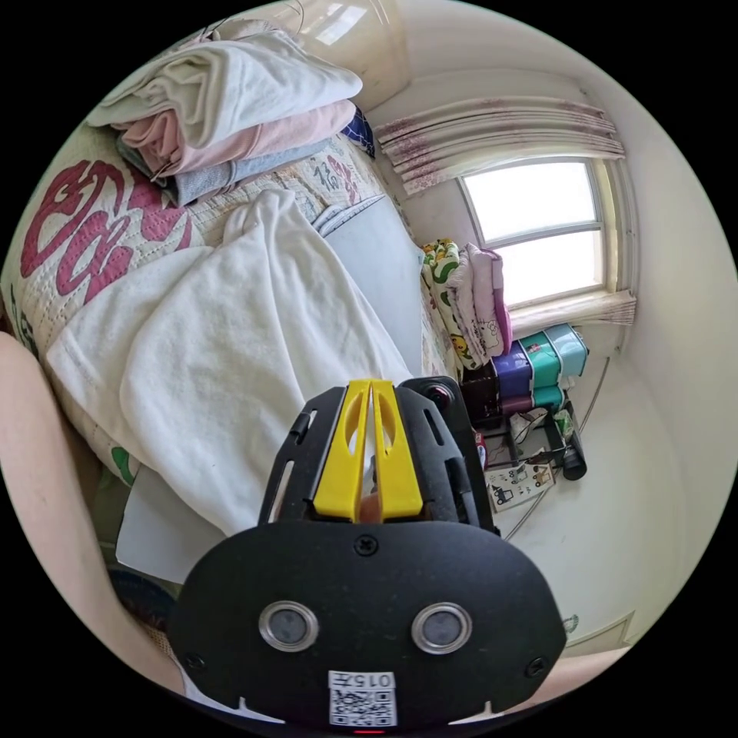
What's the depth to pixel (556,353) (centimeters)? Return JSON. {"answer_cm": 159.8}
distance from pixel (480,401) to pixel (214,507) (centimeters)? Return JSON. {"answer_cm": 224.1}
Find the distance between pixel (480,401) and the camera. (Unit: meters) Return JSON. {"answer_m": 1.984}
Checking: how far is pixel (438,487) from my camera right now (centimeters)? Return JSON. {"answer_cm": 6.5}
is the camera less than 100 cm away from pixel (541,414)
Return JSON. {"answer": false}
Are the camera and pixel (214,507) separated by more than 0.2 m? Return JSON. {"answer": false}
